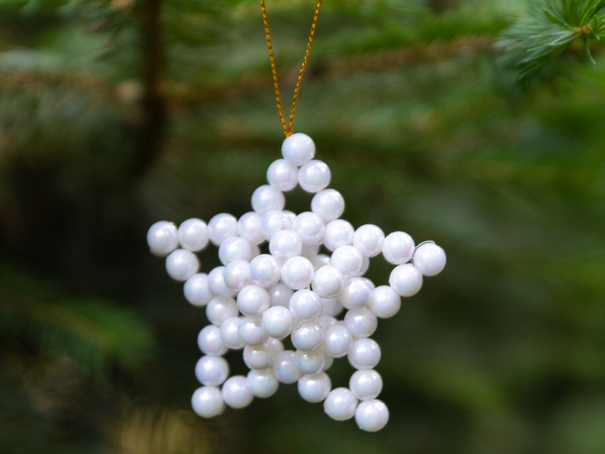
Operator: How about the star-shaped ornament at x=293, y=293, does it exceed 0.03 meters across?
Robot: yes
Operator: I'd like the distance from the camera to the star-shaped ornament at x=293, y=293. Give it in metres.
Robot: 0.272 meters
